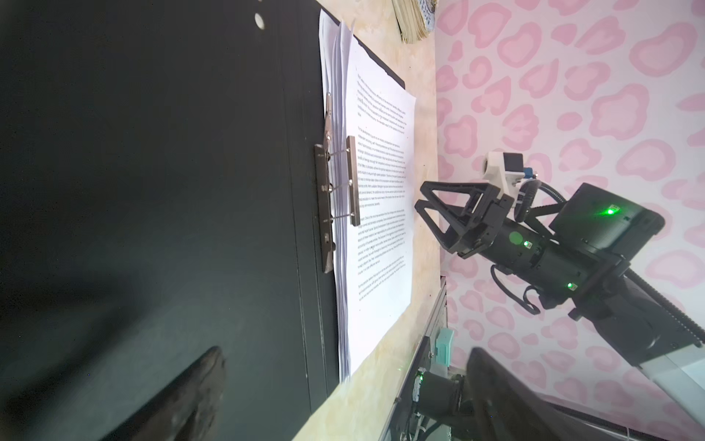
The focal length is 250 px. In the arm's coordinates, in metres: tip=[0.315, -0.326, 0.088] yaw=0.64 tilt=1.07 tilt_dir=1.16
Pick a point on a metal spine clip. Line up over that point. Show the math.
Metal spine clip: pixel (321, 149)
Going straight down, the gripper lands at: (222, 320)
Error right in the image ≈ 0.081 m
Error up in the image ≈ 0.104 m
Image right, in the arm's axes = (cos(yaw), sin(yaw)) = (cos(0.64), sin(0.64)) = (0.802, 0.597)
Image up, in the arm's axes = (-sin(yaw), cos(yaw)) = (-0.597, 0.802)
Move = error right × image right + error up × image up = 0.081 × (0.802, 0.597) + 0.104 × (-0.597, 0.802) = (0.003, 0.132) m
Target = tip + move = (0.315, -0.326) + (0.003, 0.132) = (0.318, -0.194) m
Distance to move = √(0.003² + 0.132²) = 0.132 m
Lined up before moving (within 0.02 m)? 0.132 ≥ 0.02, so no
